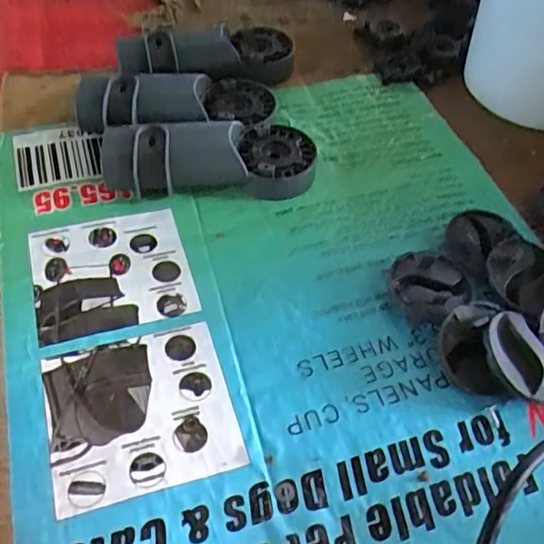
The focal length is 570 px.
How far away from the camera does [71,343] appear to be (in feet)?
1.181

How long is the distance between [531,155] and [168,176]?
0.312m

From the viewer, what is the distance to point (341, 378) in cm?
35.7

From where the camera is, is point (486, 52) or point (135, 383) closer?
point (135, 383)

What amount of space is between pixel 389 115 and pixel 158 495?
38.2 centimetres

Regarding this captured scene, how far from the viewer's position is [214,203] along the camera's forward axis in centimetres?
44.8

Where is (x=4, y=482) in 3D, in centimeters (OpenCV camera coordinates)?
(-14.5, 11.4, 31.1)

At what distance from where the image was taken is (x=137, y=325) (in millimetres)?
373

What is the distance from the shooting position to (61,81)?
1.793 feet

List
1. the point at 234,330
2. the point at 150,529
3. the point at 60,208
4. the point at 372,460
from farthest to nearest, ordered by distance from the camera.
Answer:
the point at 60,208, the point at 234,330, the point at 372,460, the point at 150,529

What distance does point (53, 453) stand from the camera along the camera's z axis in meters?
0.318

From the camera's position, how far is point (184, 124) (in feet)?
1.475

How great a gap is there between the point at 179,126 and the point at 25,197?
0.133m

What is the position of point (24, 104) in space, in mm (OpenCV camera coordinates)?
(-237, -160, 549)

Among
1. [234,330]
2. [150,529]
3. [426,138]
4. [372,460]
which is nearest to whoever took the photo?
[150,529]

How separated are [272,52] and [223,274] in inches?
9.63

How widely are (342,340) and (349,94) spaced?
275 millimetres

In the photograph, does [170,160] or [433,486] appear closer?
[433,486]

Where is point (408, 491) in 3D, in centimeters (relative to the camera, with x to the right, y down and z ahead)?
(7.6, 12.2, 31.8)

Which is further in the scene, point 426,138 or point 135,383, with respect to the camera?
point 426,138

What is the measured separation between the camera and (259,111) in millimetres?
480

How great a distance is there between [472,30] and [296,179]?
25.1 cm

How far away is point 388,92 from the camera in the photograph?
1.795 feet
